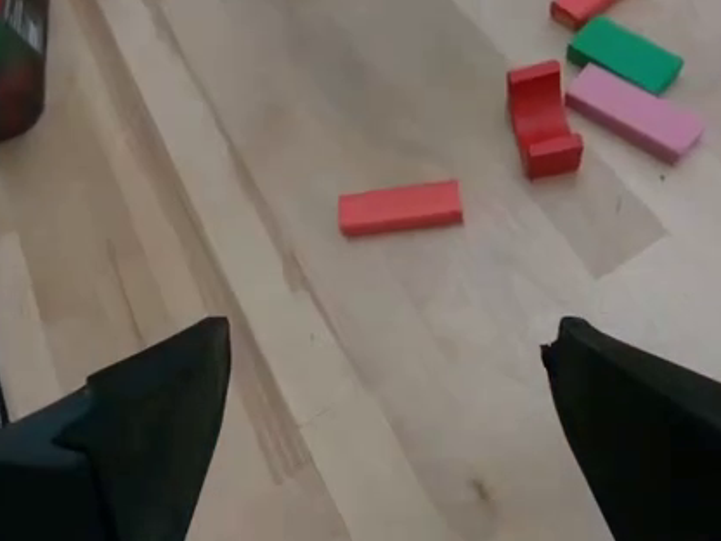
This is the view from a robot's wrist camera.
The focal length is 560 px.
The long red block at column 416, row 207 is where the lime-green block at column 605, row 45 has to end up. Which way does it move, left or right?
left
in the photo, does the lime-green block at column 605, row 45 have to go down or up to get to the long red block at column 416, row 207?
down
